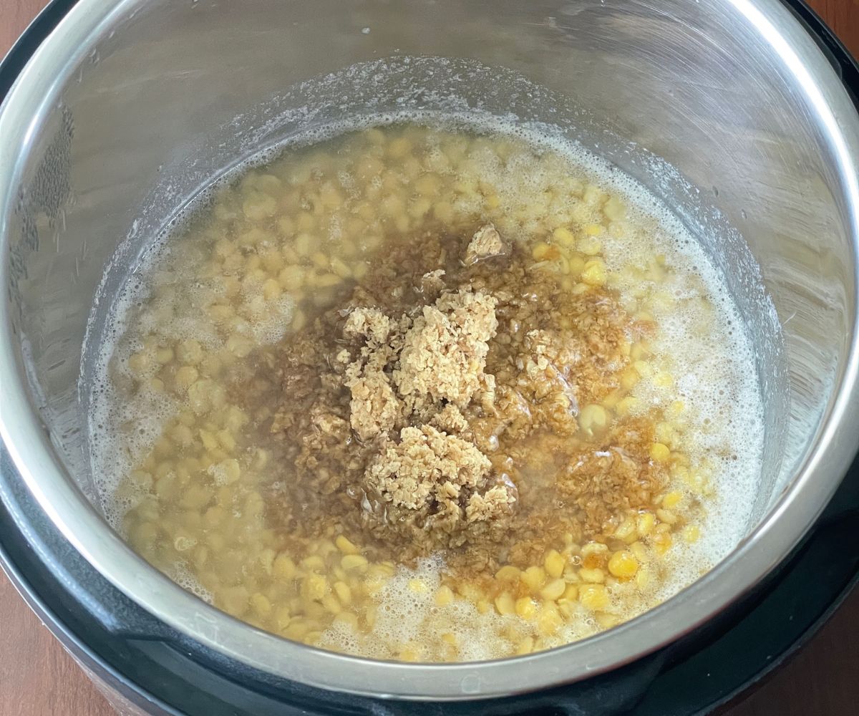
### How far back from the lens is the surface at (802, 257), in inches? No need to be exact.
About 16 inches

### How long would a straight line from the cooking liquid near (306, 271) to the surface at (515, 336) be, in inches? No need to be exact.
About 3 inches

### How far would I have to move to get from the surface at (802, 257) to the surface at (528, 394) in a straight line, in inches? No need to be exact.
About 4 inches

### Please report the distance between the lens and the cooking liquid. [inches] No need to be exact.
About 18 inches

